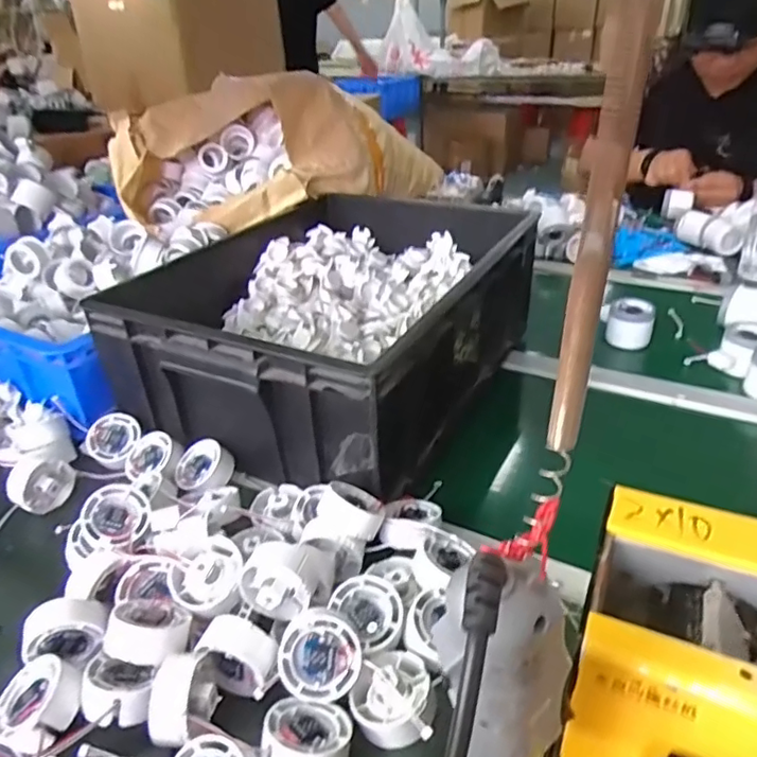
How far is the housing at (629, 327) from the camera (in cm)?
85.5
